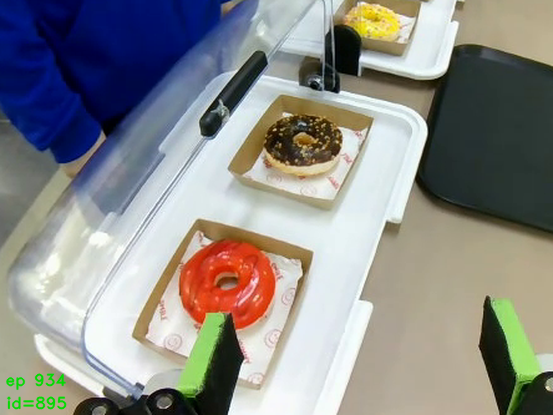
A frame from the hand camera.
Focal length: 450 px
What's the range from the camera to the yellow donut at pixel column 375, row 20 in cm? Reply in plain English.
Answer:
Close to 67.9 cm.
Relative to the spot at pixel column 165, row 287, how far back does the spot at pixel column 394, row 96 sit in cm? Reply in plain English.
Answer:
by 17.0 cm
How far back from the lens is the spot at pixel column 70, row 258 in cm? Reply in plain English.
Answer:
That's 33.6 cm.
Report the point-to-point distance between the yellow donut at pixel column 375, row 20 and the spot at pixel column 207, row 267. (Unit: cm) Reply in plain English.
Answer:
Just about 49.5 cm.
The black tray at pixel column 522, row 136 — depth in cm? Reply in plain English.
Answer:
The depth is 55.0 cm.
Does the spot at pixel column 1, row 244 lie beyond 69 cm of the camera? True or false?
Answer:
True
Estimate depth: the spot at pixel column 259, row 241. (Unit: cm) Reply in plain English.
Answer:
I'd estimate 45.2 cm.
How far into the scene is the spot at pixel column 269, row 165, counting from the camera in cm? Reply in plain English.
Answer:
Estimated at 52.5 cm.
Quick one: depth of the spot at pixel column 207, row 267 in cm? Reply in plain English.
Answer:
It's roughly 42.2 cm from the lens.
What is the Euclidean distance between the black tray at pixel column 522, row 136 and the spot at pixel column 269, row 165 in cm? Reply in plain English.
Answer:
Around 34.8 cm, point to point.
